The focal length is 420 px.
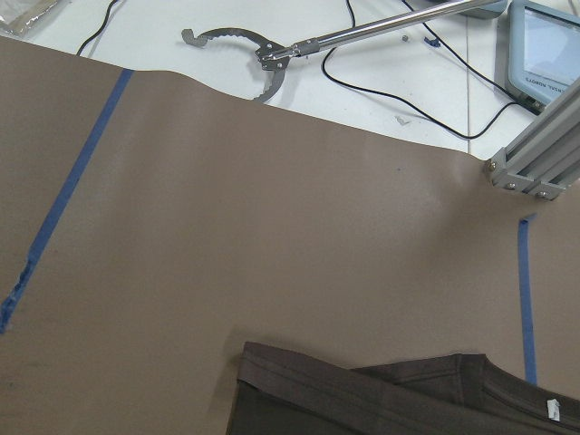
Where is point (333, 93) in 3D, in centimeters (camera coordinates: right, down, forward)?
(5.8, -17.3, 57.8)

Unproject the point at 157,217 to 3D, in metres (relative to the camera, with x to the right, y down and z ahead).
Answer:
(-0.109, -0.002, 0.346)

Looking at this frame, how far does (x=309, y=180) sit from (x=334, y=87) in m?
0.251

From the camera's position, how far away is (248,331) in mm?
318

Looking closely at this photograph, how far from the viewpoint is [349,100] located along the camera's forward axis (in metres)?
0.578

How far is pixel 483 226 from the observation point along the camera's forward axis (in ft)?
1.292

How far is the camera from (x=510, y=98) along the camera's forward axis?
63.0 centimetres

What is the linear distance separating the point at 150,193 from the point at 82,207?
0.178 ft

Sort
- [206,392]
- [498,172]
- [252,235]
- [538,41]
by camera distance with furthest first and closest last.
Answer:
[538,41], [498,172], [252,235], [206,392]

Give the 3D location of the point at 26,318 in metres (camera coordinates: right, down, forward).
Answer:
(-0.186, 0.070, 0.297)

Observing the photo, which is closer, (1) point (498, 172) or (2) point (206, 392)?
(2) point (206, 392)

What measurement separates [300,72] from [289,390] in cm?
43.2

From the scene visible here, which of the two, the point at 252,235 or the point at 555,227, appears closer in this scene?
the point at 252,235

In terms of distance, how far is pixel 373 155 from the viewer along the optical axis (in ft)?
1.346

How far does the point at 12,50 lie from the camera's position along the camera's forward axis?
39.6cm

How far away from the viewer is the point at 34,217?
33.0cm

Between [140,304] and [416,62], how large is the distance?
529 mm

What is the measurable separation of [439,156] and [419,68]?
267mm

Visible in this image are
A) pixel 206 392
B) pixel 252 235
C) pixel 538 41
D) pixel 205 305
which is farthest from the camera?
pixel 538 41

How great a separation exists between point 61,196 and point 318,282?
0.220 meters

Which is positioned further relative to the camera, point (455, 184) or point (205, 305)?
point (455, 184)

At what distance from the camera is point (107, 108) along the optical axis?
0.384 meters

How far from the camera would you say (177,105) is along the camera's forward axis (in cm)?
39.8
